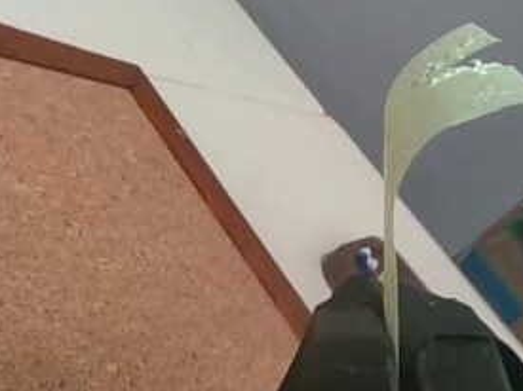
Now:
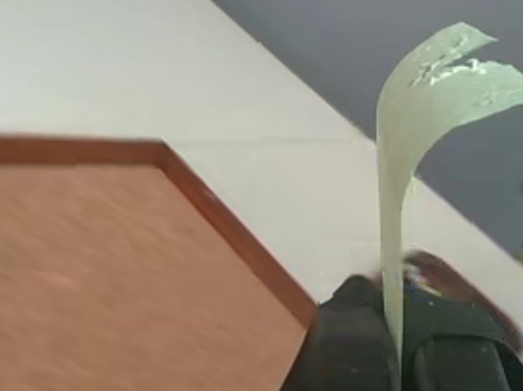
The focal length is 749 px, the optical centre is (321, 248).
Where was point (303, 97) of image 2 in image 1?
[273, 61]
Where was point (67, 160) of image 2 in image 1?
[35, 59]
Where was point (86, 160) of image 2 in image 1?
[55, 65]
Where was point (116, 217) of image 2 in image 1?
[82, 131]
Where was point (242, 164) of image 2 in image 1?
[211, 110]
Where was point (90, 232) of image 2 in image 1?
[52, 140]
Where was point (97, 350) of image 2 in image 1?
[50, 267]
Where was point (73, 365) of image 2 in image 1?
[21, 278]
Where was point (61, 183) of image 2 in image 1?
[26, 82]
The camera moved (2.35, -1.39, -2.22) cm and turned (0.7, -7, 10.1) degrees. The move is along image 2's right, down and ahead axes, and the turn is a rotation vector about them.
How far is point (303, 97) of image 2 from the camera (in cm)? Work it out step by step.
In image 1: (273, 61)
Lens distortion: small
Without the rotation = (273, 61) rotated by (-0.7, 7, -10.1) degrees = (333, 74)
Parallax in x = 333 − 303 = 30 px
Pixels from centre = 333 − 321 = 12 px
Depth = (focal length × move right − pixels from centre × move ahead) / parallax = (749 × 2.35 − 12 × (-2.22)) / 30 = (1760.15 − (-26.64)) / 30 = 1786.79 / 30 = 59.6 cm
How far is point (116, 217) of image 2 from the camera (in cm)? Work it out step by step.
In image 1: (82, 131)
Lens distortion: small
Without the rotation = (82, 131) rotated by (-0.7, 7, -10.1) degrees = (164, 178)
Parallax in x = 164 − 116 = 48 px
Pixels from centre = 164 − 321 = -157 px
Depth = (focal length × move right − pixels from centre × move ahead) / parallax = (749 × 2.35 − (-157) × (-2.22)) / 48 = (1760.15 − 348.54) / 48 = 1411.61 / 48 = 29.4 cm
